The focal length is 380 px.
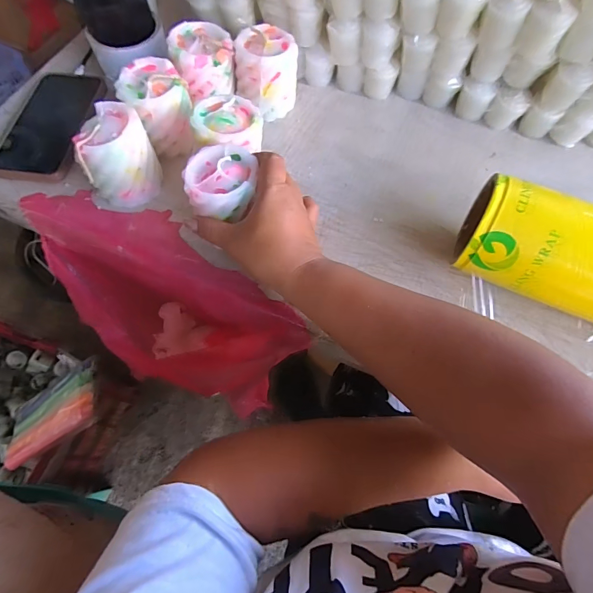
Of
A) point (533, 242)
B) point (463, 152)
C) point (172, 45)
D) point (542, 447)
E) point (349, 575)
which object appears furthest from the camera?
point (463, 152)

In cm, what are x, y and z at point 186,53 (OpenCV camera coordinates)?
(-11.3, -25.0, 38.8)

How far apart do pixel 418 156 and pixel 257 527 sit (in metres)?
0.399

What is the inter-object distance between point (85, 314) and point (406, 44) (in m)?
0.463

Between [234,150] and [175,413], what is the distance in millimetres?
873

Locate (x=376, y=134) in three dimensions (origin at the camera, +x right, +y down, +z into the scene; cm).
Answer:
(9.5, -19.2, 44.7)

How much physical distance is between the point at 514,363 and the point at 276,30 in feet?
1.374

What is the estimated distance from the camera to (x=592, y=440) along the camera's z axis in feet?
0.597

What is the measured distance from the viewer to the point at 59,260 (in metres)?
0.439

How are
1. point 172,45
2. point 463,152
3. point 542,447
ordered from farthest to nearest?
1. point 463,152
2. point 172,45
3. point 542,447

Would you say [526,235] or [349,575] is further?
[526,235]

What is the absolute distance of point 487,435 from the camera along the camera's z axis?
21.7cm

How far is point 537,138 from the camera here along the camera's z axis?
0.455 m

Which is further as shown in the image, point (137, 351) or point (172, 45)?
point (137, 351)

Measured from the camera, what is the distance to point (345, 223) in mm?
393

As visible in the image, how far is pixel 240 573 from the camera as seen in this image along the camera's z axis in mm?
228

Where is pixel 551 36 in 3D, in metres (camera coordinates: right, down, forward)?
(0.232, -0.236, 0.343)

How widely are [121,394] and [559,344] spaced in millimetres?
988

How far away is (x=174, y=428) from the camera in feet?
3.346

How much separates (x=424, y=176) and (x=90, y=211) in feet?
1.179

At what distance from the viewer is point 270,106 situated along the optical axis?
437mm

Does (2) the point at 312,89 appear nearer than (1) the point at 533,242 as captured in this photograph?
No

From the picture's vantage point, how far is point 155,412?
1.030 m
